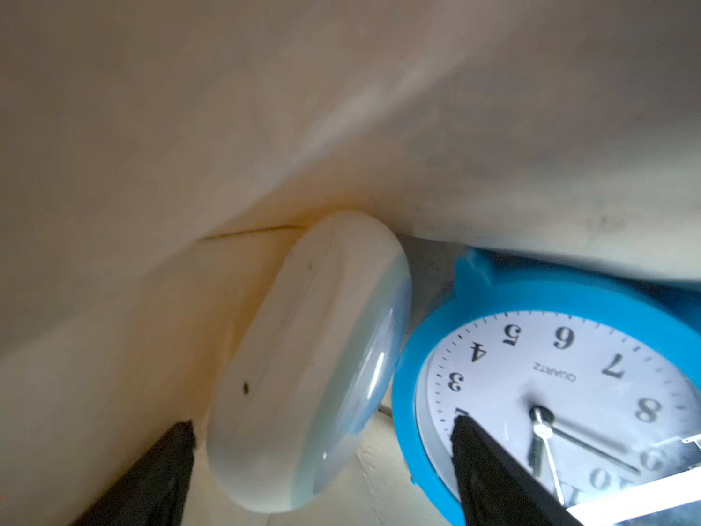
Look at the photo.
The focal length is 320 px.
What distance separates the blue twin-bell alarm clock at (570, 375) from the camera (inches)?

The camera is 4.6 in from the blue twin-bell alarm clock at (570, 375).

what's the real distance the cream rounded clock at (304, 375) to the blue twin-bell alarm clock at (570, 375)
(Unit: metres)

0.092 m

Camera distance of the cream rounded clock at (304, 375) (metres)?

Approximately 0.091 m.

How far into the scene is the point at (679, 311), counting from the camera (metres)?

Depth: 0.103 m.

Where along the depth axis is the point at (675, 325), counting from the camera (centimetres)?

That's 9.9 cm.

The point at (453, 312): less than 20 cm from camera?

Yes

